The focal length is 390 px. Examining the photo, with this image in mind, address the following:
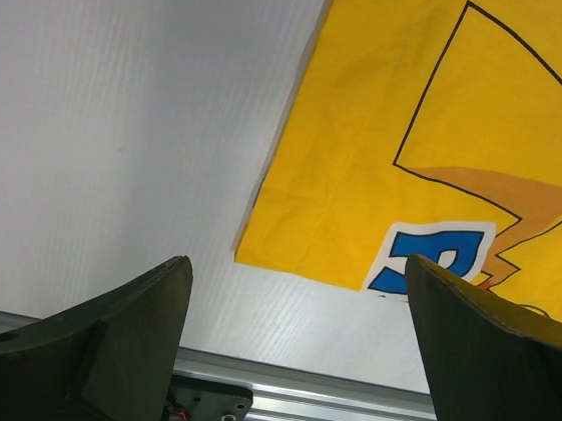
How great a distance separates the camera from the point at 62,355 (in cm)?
7.0

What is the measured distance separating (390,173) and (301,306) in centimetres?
12.8

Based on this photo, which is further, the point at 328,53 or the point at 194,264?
the point at 194,264

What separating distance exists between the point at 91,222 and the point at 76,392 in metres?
0.198

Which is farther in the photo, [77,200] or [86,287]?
[86,287]

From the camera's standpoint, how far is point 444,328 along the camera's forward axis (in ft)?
0.350

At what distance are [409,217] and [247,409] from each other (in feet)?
0.797

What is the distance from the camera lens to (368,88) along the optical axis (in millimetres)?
211

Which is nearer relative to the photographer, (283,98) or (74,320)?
(74,320)

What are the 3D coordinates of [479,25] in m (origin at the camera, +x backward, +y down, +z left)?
(-0.196, -0.095, -0.101)

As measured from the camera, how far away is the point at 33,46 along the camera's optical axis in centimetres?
19.5

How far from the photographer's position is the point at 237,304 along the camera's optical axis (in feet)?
0.981

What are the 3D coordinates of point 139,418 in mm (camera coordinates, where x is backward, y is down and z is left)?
(-102, 54, 37)

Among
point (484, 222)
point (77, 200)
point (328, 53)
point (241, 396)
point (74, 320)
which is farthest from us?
point (241, 396)

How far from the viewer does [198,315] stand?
0.997 ft

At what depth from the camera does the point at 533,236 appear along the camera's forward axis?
0.898ft

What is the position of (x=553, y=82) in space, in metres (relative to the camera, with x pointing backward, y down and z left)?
(-0.214, -0.072, -0.154)

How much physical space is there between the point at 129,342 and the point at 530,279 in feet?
1.015

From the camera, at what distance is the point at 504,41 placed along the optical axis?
7.88 inches

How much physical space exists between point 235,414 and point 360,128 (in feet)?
0.966

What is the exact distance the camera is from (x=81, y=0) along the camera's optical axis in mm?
185

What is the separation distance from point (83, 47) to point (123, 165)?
0.065 meters

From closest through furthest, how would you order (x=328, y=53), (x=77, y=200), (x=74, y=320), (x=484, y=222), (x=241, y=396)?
(x=74, y=320), (x=328, y=53), (x=77, y=200), (x=484, y=222), (x=241, y=396)
